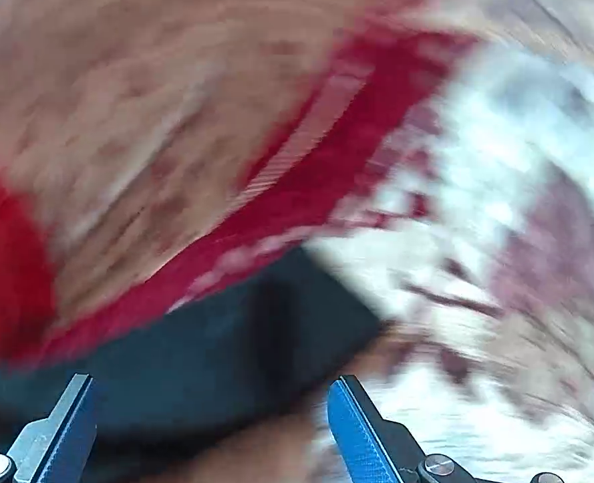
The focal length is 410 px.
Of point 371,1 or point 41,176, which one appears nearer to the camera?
point 41,176

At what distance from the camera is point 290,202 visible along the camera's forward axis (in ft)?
1.133

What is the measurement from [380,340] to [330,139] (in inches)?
8.15

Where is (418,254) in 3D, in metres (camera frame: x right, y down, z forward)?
(0.073, 0.007, 0.239)

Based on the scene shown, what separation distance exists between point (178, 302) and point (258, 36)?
36.9cm

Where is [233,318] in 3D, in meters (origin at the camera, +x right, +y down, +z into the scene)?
(-0.033, 0.040, 0.213)

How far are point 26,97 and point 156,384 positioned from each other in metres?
0.482

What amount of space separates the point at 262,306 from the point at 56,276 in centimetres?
36.2

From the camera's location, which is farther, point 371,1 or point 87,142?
point 371,1

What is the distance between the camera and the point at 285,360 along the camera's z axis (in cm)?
19.0

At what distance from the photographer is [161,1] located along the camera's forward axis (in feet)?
1.603

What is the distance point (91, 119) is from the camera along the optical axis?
474 mm

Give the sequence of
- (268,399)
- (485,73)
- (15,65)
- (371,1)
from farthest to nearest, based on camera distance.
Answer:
(371,1) → (15,65) → (485,73) → (268,399)

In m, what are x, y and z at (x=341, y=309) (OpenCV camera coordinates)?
(0.023, 0.034, 0.208)

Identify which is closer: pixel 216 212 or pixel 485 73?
pixel 485 73

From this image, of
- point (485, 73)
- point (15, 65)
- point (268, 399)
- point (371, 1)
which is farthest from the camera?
point (371, 1)

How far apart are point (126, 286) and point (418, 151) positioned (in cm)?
37.4

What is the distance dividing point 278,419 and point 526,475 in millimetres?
121

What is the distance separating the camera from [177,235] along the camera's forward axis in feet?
1.600

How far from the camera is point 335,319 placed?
204mm

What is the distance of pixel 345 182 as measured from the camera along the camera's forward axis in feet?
1.071

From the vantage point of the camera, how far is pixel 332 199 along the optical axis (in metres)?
0.321

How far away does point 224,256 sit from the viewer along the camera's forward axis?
1.076ft
